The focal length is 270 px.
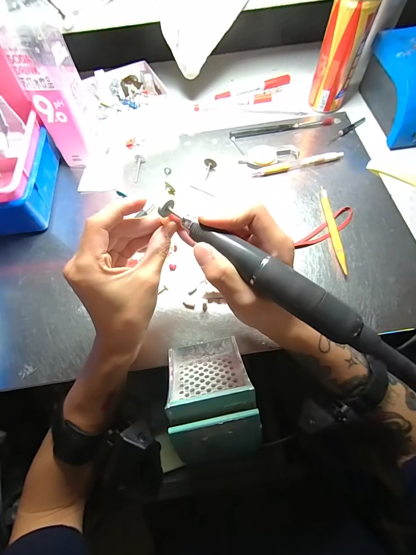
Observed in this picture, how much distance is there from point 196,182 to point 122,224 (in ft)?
0.689

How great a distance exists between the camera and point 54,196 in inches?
15.52

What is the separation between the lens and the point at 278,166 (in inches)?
15.64

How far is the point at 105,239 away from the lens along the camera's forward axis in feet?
0.676

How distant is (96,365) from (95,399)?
0.034 metres

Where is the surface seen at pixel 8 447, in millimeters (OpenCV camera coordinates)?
(-251, 213, 343)

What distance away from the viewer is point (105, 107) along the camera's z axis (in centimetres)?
45.7

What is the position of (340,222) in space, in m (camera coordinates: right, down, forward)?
(0.175, -0.073, 0.362)

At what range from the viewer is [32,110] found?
0.352 metres

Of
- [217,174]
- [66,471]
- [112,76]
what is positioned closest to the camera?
[66,471]

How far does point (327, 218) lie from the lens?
0.361 m

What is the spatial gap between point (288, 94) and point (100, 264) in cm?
47.7

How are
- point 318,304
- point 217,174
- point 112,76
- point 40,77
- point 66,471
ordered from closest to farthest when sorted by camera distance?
point 318,304
point 66,471
point 40,77
point 217,174
point 112,76

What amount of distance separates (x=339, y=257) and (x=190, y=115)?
1.136 ft

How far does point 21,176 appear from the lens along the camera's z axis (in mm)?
314

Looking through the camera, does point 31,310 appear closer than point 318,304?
No

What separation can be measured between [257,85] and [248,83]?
2.0cm

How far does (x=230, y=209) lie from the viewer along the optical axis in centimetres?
37.6

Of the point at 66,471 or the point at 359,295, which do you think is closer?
the point at 66,471

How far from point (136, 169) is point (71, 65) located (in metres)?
0.140

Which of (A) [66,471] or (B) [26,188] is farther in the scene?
(B) [26,188]

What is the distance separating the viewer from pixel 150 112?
46.1 cm

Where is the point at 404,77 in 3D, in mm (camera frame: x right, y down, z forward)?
(271, -276, 378)
